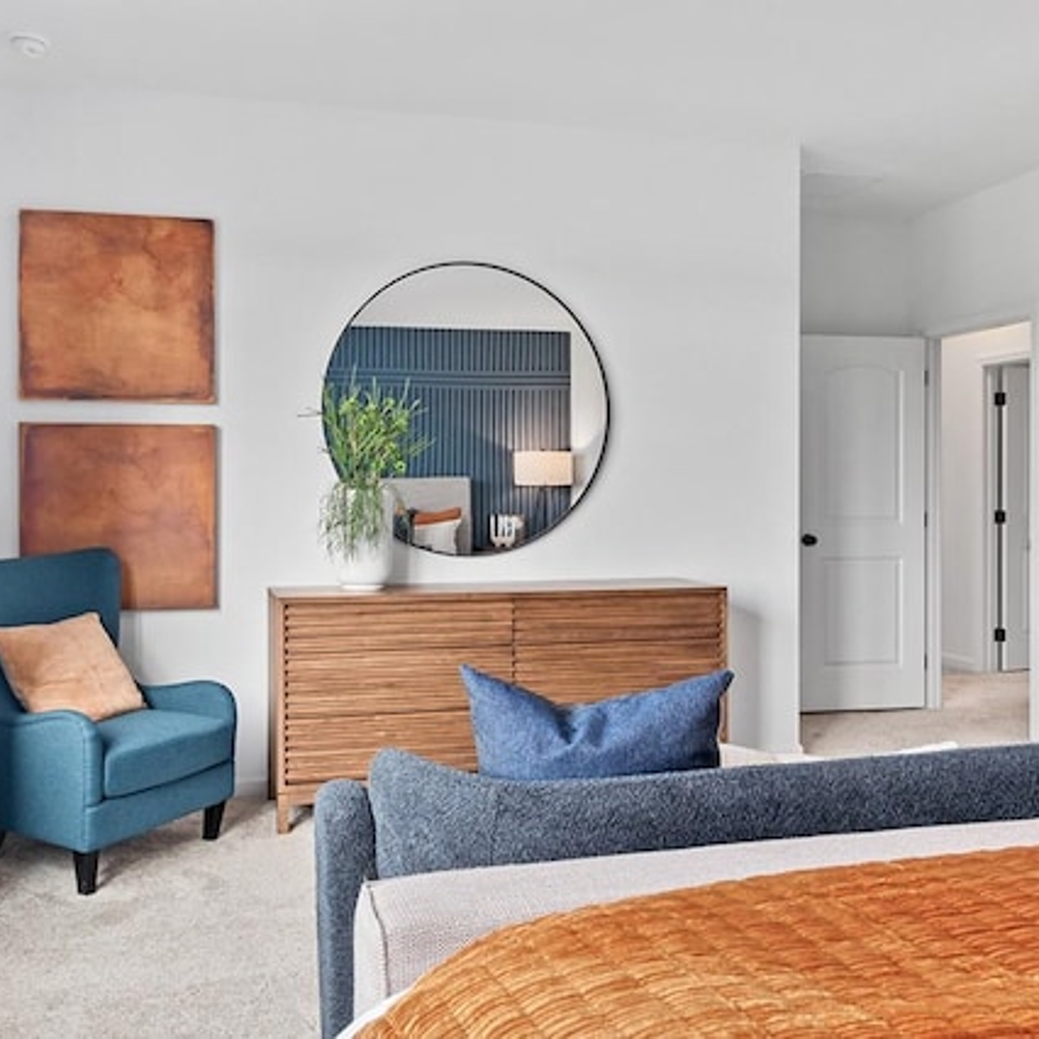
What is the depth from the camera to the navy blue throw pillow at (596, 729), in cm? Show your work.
Edge pixels: (471, 723), (719, 726)
Actual span parallel to the image plane ≈ 34.7 cm
Apparent span = sqrt((719 - 471)^2 + (726 - 723)^2) = 248 px
Focal length ≈ 1160 px
Distance = focal length * actual span / apparent span = 1160 * 34.7 / 248 = 162.3 cm
